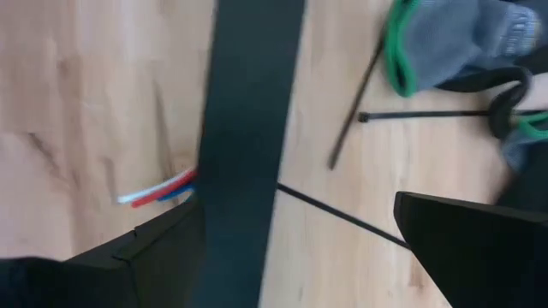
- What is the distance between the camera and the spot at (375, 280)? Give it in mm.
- 245 millimetres
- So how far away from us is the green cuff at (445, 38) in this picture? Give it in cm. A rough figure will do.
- 21 centimetres
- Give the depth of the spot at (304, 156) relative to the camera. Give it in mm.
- 221 millimetres
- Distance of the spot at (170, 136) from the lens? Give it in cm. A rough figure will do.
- 20 centimetres
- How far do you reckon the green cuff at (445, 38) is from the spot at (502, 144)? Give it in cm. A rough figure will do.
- 11 centimetres
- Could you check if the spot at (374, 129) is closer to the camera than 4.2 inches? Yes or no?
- no
